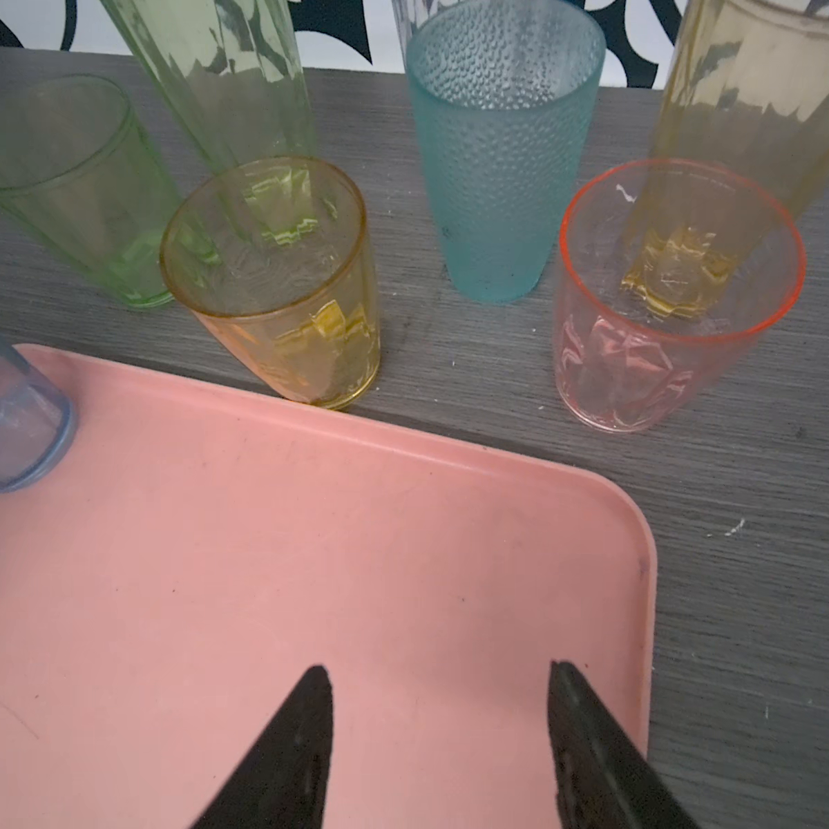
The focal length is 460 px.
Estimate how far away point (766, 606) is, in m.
0.196
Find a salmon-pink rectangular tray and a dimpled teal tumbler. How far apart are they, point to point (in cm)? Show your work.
Salmon-pink rectangular tray: pixel (242, 539), depth ≈ 22.3 cm
Dimpled teal tumbler: pixel (504, 61), depth ≈ 21.1 cm
Difference in the image plane ≈ 24.2 cm
Depth difference = 22.3 - 21.1 = 1.2 cm
Straight-line distance = sqrt(difference in the image plane^2 + depth difference^2) = sqrt(24.2^2 + 1.2^2) = 24.2 cm
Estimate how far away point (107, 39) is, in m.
0.457
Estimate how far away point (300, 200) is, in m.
0.212
